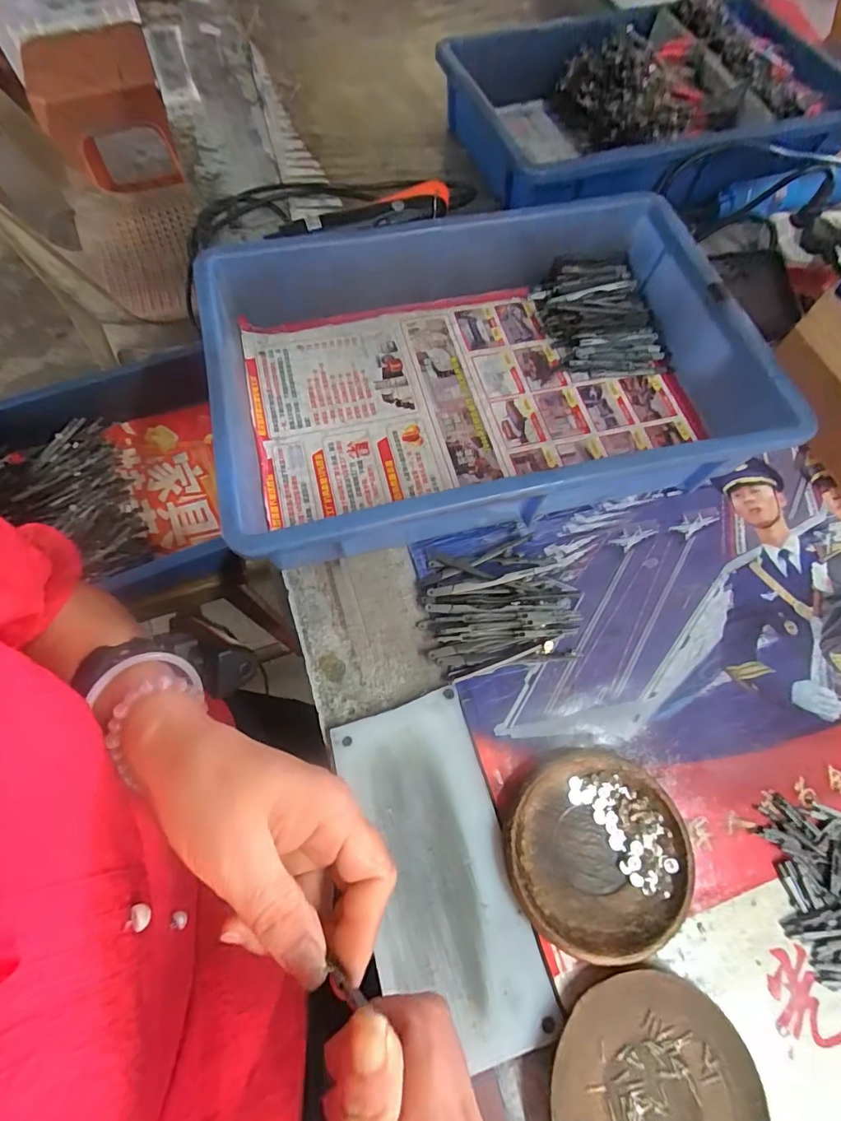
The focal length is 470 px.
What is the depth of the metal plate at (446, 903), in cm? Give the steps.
Endpoints: (377, 714), (493, 1069)
Physical size ≈ 23.3 cm
Apparent size = √((493 − 377)² + (1069 − 714)²) = 373 px
Depth = focal length × physical size / apparent size = 470 × 23.3 / 373 = 29.4 cm
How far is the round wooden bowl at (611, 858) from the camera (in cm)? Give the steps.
Endpoints: (600, 749), (600, 967)
Physical size ≈ 13.8 cm
Apparent size = 967 − 749 = 218 px
Depth = focal length × physical size / apparent size = 470 × 13.8 / 218 = 29.8 cm
